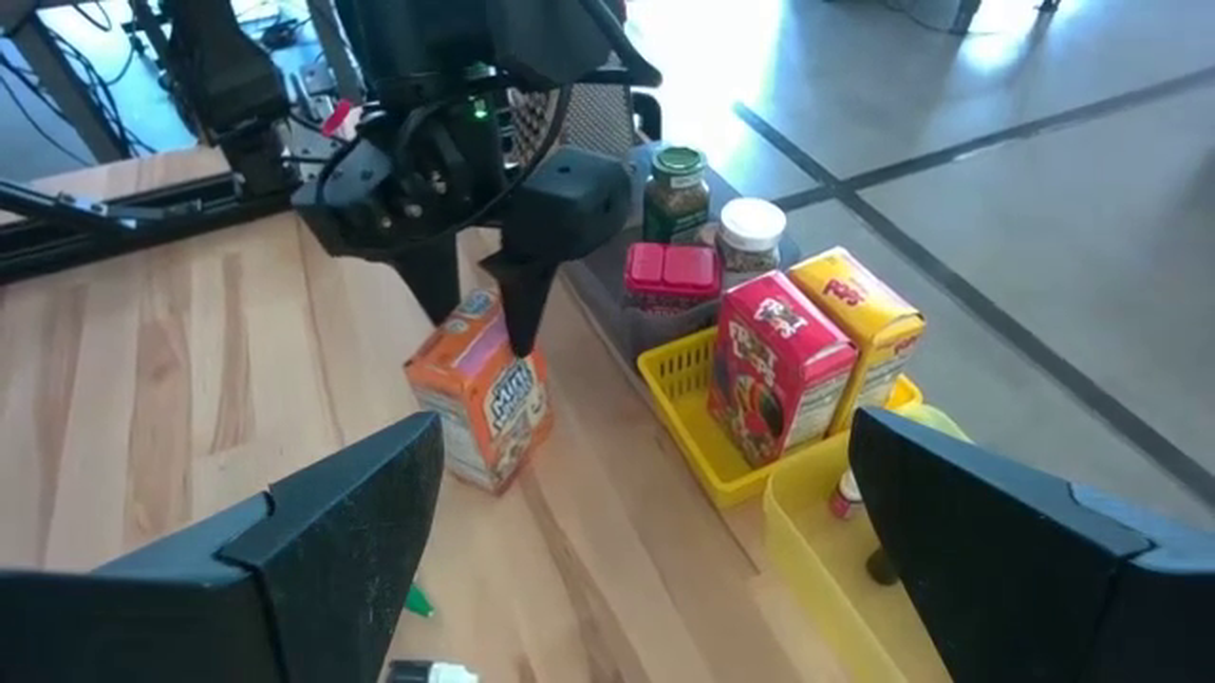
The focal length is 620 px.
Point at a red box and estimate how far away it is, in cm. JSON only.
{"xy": [786, 353], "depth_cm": 33.2}
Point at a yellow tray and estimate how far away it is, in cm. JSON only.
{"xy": [676, 363], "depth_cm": 43.1}
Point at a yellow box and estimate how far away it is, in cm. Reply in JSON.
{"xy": [845, 291], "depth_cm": 35.5}
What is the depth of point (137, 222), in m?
0.581
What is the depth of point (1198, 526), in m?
1.252
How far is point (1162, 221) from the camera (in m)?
1.903
